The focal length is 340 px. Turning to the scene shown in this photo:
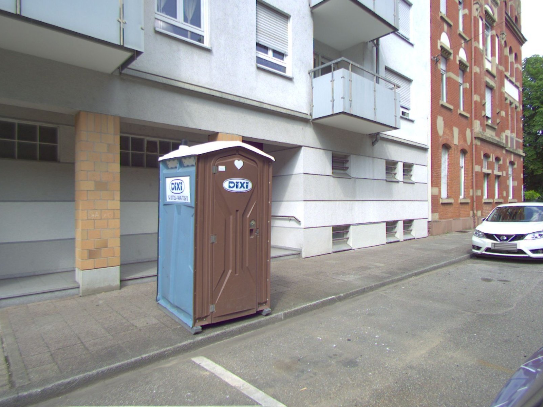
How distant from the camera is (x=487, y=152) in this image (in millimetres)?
18933

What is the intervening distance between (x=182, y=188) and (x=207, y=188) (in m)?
0.46

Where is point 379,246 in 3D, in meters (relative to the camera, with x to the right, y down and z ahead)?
(3.41, 1.31, 10.75)

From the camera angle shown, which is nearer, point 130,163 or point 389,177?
point 130,163

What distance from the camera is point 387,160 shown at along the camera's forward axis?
1192 cm

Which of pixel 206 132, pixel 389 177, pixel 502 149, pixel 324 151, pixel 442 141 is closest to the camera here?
pixel 206 132

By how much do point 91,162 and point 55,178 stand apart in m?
1.32

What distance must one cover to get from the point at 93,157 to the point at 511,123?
2553 cm

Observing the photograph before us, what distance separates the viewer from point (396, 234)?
40.3 feet

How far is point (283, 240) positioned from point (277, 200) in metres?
1.07

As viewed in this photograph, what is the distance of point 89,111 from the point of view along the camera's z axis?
524 cm

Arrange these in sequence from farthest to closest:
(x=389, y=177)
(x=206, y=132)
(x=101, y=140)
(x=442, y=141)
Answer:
(x=442, y=141)
(x=389, y=177)
(x=206, y=132)
(x=101, y=140)

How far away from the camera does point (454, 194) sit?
15.6 m

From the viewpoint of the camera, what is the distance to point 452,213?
1542 centimetres

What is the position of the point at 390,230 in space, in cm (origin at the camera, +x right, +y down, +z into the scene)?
(421, 91, 1207)

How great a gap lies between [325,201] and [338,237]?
3.88 ft

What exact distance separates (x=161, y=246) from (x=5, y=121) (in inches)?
146

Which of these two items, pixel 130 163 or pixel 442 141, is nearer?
pixel 130 163

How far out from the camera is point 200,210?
385 cm

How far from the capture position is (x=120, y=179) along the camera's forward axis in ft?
18.3

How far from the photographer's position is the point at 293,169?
898 cm

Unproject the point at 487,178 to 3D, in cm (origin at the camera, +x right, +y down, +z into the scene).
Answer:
(1207, -133, 1919)

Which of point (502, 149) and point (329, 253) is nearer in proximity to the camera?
point (329, 253)
